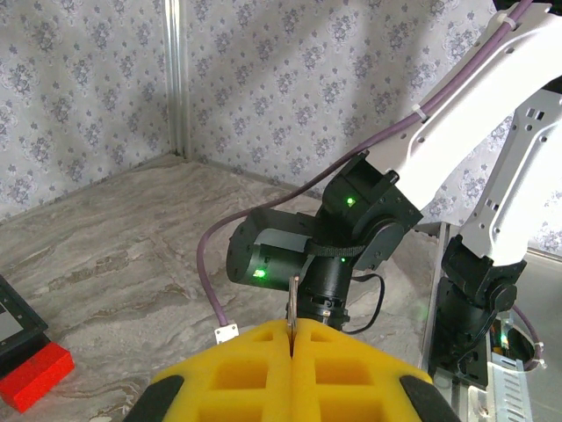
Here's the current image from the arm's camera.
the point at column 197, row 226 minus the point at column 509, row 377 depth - 21.6 cm
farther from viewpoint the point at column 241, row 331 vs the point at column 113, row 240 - The point at column 113, row 240
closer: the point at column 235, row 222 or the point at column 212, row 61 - The point at column 235, row 222
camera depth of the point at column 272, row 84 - 81.9 cm
